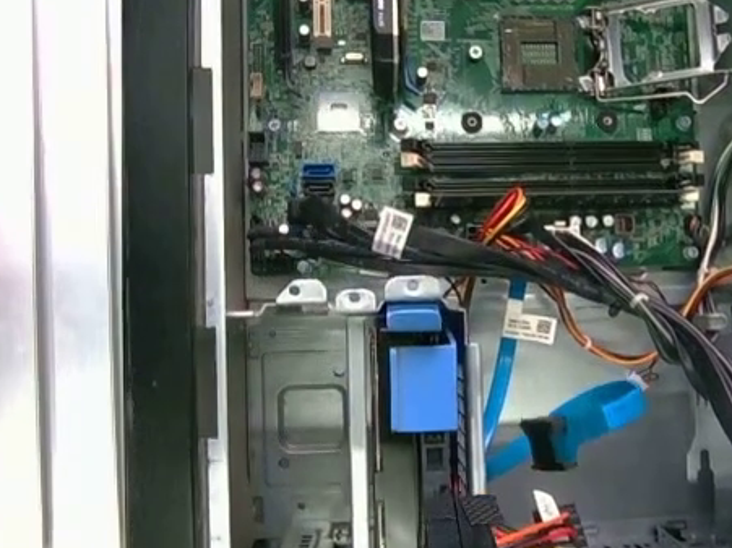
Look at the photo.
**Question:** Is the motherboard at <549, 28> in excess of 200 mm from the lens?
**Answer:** yep

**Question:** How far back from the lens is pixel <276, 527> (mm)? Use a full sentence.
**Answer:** The camera sees pixel <276, 527> at a depth of 344 mm.

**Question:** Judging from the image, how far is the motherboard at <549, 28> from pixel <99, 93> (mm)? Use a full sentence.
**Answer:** The straight-line distance between the motherboard at <549, 28> and pixel <99, 93> is 250 mm.

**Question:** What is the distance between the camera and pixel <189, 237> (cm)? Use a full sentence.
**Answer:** In this image, the depth of pixel <189, 237> is roughly 18.5 cm.

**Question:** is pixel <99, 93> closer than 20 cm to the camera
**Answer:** nope

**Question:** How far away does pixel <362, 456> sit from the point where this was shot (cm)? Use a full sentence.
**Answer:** The camera is separated from pixel <362, 456> by 19.9 cm.

